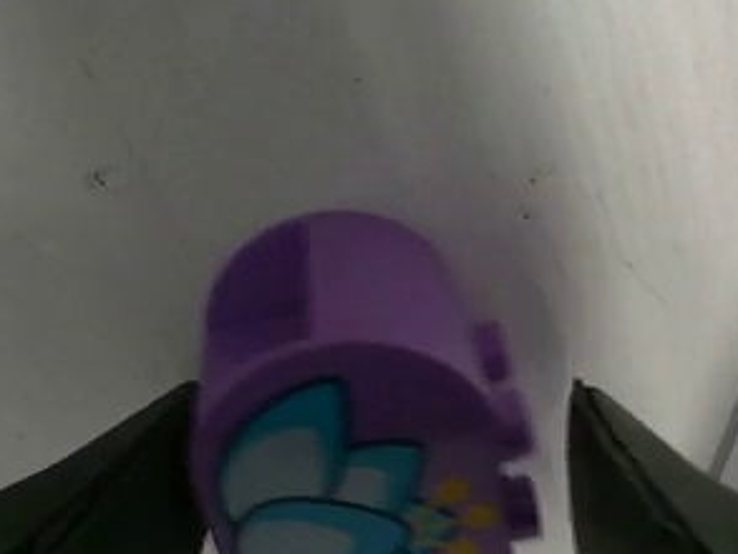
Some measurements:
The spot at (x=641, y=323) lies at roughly 5.9 inches from the camera.
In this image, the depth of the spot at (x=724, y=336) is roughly 6.0 inches.
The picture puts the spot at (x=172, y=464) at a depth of 5.3 inches.
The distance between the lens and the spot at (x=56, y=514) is 3.7 inches.
